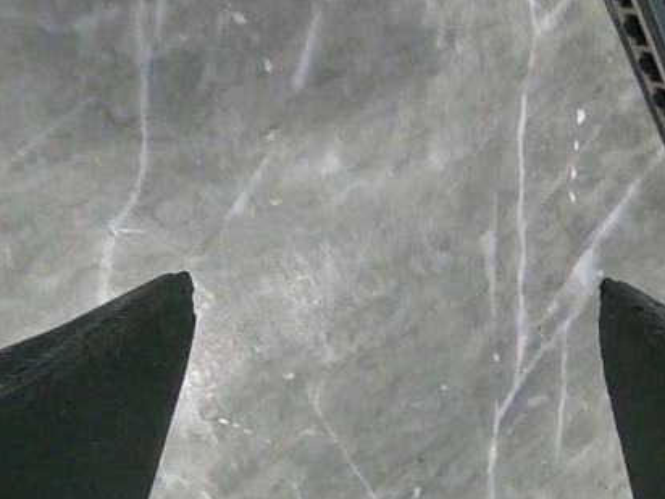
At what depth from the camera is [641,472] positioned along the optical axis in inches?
4.58

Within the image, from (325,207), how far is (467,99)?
0.196ft

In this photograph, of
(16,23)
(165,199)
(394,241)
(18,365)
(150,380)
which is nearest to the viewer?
(18,365)

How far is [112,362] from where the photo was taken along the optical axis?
0.12m

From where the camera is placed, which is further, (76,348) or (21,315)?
(21,315)

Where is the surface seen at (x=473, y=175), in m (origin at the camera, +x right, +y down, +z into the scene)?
(0.050, -0.026, 0.238)

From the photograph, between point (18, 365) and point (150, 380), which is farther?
point (150, 380)

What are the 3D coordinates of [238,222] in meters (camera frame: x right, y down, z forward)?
(-0.029, -0.009, 0.226)

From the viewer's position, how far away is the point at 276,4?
207 mm

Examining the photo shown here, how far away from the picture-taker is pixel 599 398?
0.28m

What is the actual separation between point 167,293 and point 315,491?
151 millimetres

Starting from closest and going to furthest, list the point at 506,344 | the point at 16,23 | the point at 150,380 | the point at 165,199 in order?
the point at 150,380
the point at 16,23
the point at 165,199
the point at 506,344

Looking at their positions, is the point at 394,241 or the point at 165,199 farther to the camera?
the point at 394,241

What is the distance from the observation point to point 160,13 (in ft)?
0.66

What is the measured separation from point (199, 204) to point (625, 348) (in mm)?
140

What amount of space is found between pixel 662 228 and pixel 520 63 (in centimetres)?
9.3

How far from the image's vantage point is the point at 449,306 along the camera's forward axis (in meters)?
0.25

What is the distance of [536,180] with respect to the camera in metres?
0.24

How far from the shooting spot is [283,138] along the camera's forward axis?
22.0cm

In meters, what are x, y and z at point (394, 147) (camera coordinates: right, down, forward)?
(0.021, -0.034, 0.229)

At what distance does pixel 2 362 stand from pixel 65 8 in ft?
0.42

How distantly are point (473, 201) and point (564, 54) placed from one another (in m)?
0.06

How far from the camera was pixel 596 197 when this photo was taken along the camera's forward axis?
0.25 meters
